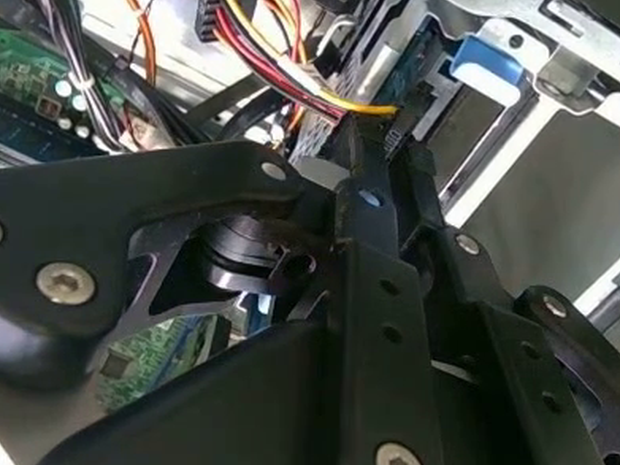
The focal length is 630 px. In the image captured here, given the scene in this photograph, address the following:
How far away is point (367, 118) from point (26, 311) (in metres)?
0.103

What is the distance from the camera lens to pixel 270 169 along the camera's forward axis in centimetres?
11.6

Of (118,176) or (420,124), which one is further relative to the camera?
(420,124)

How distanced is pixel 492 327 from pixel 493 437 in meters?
0.018

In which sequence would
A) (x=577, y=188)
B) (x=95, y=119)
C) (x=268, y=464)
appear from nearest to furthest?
(x=268, y=464) < (x=577, y=188) < (x=95, y=119)

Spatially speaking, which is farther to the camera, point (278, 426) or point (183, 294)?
point (183, 294)

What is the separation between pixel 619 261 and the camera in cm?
15.9

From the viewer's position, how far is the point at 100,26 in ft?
0.991

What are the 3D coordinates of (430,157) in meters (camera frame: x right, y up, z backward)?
(0.030, 0.018, -0.153)

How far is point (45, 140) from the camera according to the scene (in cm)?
30.7

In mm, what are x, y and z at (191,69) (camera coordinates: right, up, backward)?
(-60, 82, -316)

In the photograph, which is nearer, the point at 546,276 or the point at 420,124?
the point at 420,124

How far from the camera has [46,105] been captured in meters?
0.307

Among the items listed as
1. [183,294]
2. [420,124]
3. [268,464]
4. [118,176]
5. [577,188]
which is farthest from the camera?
[577,188]

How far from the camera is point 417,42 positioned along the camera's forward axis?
15.4 centimetres

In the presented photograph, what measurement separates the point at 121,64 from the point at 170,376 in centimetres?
21.3

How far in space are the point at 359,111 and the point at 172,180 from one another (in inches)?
2.74

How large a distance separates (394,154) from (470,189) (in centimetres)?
2.6

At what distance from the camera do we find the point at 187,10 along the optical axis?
29.7cm

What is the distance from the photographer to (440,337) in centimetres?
11.0

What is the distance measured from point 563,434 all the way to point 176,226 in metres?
0.060

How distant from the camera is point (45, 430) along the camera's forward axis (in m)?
0.068

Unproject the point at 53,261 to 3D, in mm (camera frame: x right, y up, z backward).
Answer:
(-30, -3, -75)
